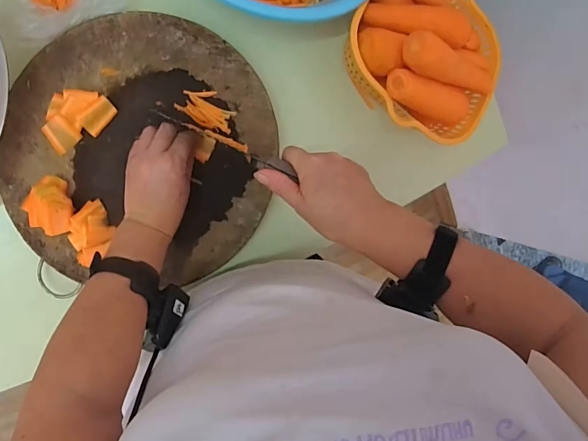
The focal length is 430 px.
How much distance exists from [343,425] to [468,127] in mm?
478

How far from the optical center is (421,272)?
1.195ft

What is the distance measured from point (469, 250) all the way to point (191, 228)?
1.025 feet

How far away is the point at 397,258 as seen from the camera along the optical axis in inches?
14.94

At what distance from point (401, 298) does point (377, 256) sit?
1.99 inches

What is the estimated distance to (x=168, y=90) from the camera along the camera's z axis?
468 millimetres

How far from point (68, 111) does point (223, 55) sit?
196 millimetres

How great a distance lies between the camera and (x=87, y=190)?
0.457 meters

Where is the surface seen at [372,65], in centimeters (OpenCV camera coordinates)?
(10.2, -18.1, 48.7)

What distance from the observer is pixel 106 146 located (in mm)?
453

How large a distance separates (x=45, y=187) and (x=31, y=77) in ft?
0.456

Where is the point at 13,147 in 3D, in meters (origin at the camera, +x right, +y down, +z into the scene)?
(-0.321, -0.087, 0.414)

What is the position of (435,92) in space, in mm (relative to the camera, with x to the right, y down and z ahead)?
(181, -152, 493)

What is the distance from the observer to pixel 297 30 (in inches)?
22.53

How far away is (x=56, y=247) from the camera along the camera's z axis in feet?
1.475

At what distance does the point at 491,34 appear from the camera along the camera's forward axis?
544 mm

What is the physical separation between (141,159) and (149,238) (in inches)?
3.26

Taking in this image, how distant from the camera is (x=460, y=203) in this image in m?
1.346
